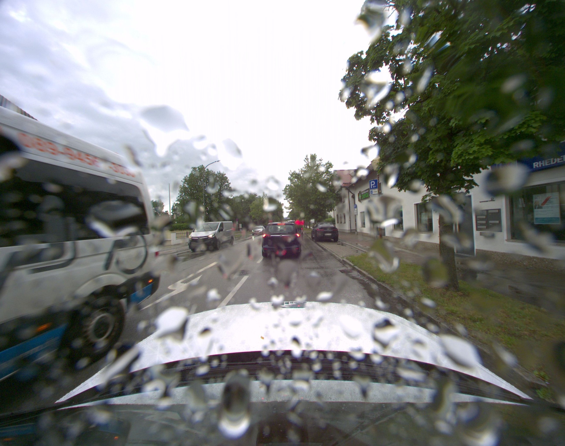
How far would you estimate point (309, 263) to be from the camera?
26.8 ft

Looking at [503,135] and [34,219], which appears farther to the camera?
[503,135]

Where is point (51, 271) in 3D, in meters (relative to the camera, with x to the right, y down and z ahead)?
(-2.18, 0.45, 1.96)

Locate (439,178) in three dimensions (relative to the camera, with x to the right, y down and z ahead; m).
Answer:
(3.15, -0.88, 4.35)

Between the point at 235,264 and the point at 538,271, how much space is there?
9.05 m

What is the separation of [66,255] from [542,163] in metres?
9.79

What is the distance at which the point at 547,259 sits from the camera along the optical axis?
18.5 ft

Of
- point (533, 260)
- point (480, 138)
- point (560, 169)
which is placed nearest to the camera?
point (480, 138)

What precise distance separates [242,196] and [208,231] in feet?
201

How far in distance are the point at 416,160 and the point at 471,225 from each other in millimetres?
5866

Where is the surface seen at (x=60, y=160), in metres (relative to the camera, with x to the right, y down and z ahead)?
(-2.36, -0.63, 2.21)

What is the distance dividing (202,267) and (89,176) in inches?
233

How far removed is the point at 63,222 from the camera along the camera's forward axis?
209cm

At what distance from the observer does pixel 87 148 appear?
2571 mm

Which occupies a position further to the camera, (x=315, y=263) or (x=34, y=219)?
(x=315, y=263)

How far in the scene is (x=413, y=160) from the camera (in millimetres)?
4589

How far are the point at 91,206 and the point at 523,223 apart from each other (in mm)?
10798

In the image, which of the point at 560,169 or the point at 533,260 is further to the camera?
the point at 533,260

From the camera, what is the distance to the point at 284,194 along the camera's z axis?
102ft

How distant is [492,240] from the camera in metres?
7.25

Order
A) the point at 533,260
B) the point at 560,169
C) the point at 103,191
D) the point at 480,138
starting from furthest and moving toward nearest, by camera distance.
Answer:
the point at 533,260 → the point at 560,169 → the point at 480,138 → the point at 103,191

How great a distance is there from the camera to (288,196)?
35.7 meters

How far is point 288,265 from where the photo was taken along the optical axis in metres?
8.14
